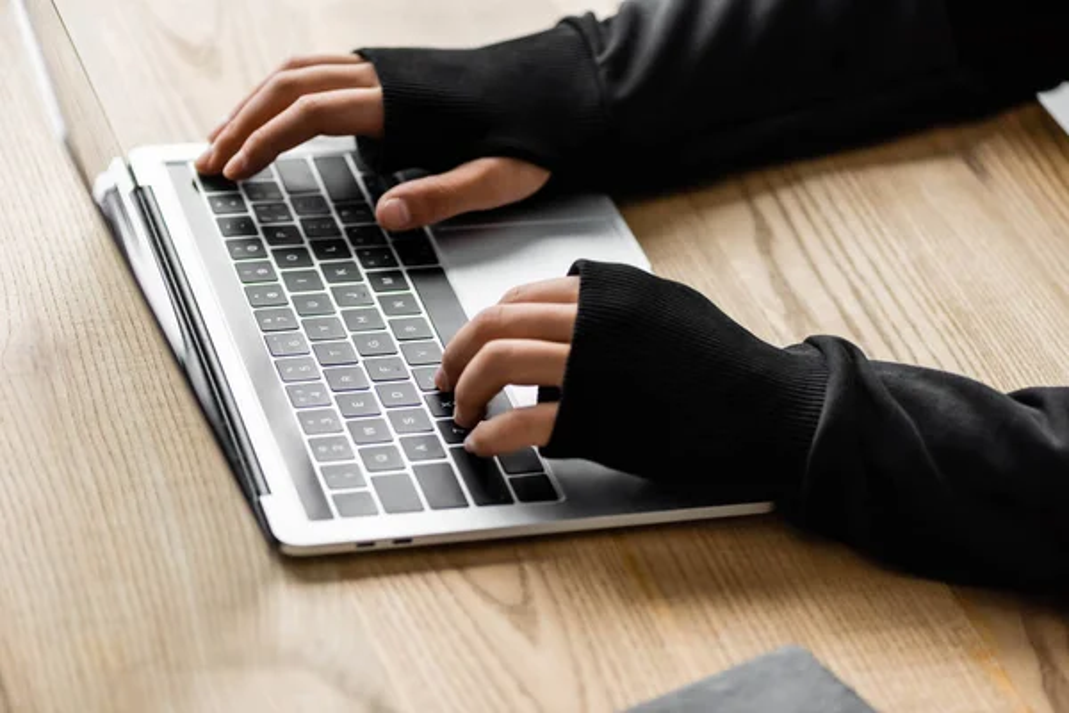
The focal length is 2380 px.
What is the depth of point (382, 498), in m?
0.996
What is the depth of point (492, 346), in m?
1.022
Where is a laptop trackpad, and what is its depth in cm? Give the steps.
Position in the image: (526, 259)
Edges: (449, 277), (633, 237)
Apparent size = √((633 − 449)² + (277 − 237)²) = 188 px
True size ≈ 9.1 cm
Distance = focal length × true size / apparent size = 2380 × 9.1 / 188 = 115.2 cm
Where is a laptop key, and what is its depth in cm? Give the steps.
Position in the image: (439, 302)
Edges: (423, 270), (455, 334)
Apparent size = √((455 − 423)² + (334 − 270)²) = 72 px
True size ≈ 3.3 cm
Distance = focal length × true size / apparent size = 2380 × 3.3 / 72 = 109.1 cm
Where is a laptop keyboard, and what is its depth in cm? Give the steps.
Position in the image: (362, 341)
Edges: (266, 170), (451, 508)
Apparent size = √((451 − 266)² + (508 − 170)²) = 385 px
True size ≈ 17.4 cm
Distance = focal length × true size / apparent size = 2380 × 17.4 / 385 = 107.6 cm
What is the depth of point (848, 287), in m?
1.157
